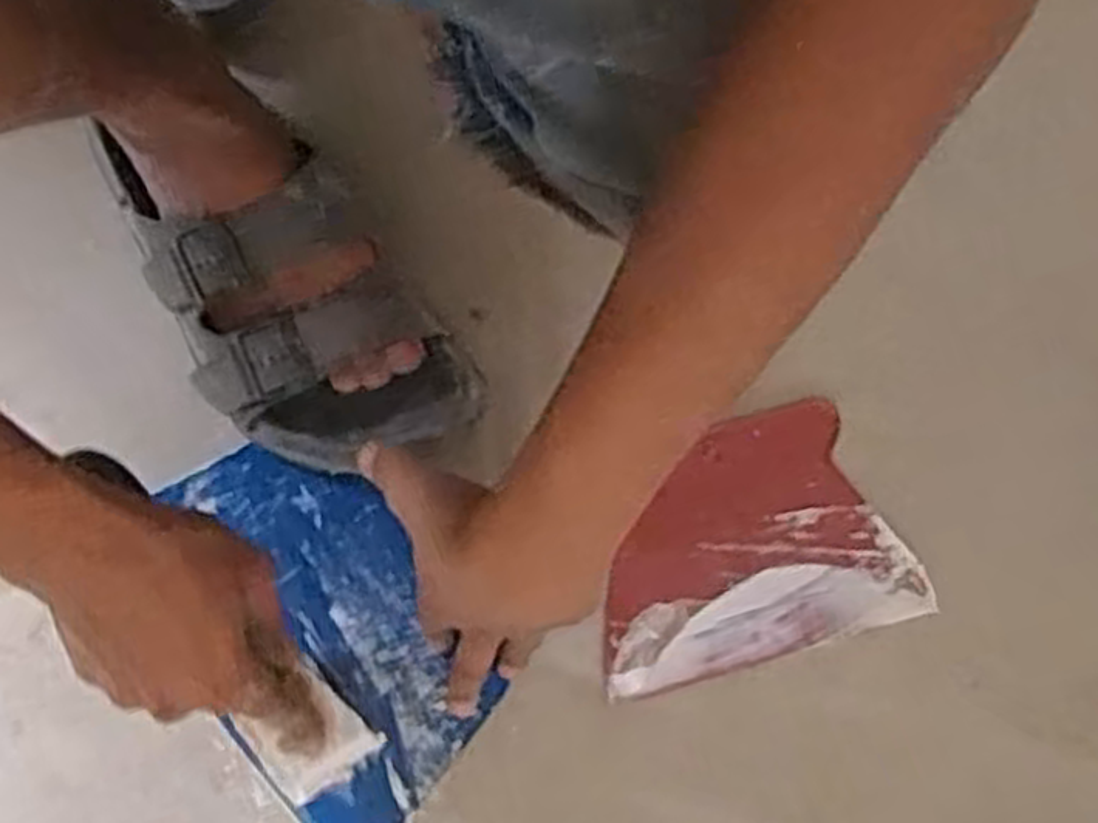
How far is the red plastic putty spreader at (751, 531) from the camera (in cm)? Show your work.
Edges: (604, 673), (930, 578)
Physical span ≈ 17.3 cm
Apparent span = √((930 - 604)² + (673 - 578)²) = 340 px
Focal length ≈ 1150 px
Distance = focal length × physical span / apparent span = 1150 × 17.3 / 340 = 58.5 cm
